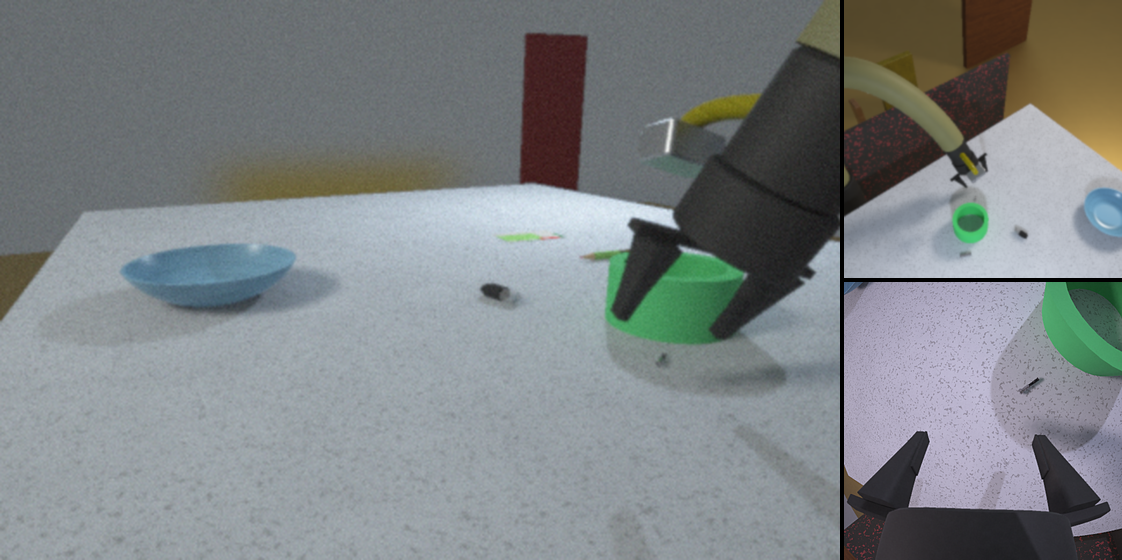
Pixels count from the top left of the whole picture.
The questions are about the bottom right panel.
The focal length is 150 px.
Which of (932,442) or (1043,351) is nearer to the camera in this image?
(1043,351)

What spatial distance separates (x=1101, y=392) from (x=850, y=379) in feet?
1.156

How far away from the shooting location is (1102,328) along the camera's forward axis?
87 mm

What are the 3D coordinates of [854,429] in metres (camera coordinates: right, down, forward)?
(-0.239, 0.015, 0.211)

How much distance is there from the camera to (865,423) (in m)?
0.194

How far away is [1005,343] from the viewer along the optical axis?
0.116 m

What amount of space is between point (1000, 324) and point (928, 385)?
0.302ft

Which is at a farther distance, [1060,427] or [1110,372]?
[1060,427]

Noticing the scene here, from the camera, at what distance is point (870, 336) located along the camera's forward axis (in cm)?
15.5

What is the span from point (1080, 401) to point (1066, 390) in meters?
0.016

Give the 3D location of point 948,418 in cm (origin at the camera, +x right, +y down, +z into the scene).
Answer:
(-3.4, -0.2, 14.7)

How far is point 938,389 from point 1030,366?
89 millimetres

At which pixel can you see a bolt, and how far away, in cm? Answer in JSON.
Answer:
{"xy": [1028, 385], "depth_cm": 11.6}

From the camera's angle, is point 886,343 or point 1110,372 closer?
point 1110,372

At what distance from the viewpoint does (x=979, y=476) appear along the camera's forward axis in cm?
15.4

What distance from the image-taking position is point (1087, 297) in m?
0.082

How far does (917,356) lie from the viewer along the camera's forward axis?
5.57 inches

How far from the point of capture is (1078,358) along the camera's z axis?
0.275 ft
